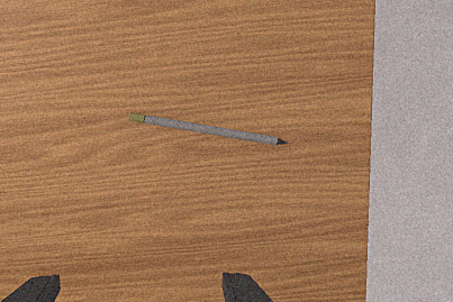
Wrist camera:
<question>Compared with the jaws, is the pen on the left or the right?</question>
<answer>Right for the pen.</answer>
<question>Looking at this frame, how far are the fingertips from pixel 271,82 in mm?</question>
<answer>286 millimeters from the fingertips.</answer>
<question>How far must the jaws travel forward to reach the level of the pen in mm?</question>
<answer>Estimated 264 millimeters.</answer>
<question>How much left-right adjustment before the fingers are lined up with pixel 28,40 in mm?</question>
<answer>Best guess: 113 millimeters left.</answer>
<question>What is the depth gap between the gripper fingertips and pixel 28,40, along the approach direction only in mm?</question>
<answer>Around 275 millimeters to go.</answer>
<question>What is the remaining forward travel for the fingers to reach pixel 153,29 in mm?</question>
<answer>Something like 271 millimeters.</answer>
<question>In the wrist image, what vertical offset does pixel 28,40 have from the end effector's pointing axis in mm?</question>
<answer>Estimate: 70 millimeters up.</answer>
